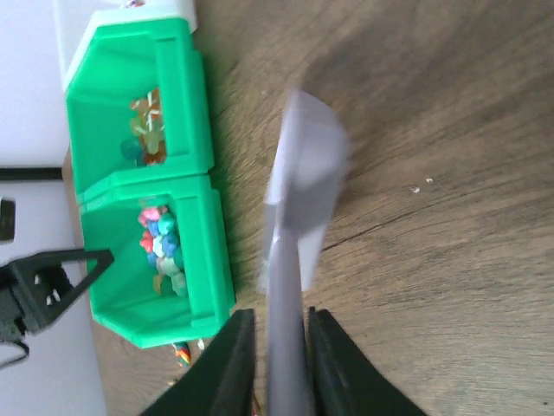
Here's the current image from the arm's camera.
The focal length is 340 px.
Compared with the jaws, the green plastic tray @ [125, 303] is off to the left.
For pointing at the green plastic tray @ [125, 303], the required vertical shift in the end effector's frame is down.
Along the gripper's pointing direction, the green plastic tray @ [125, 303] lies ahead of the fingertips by 20.7 centimeters.
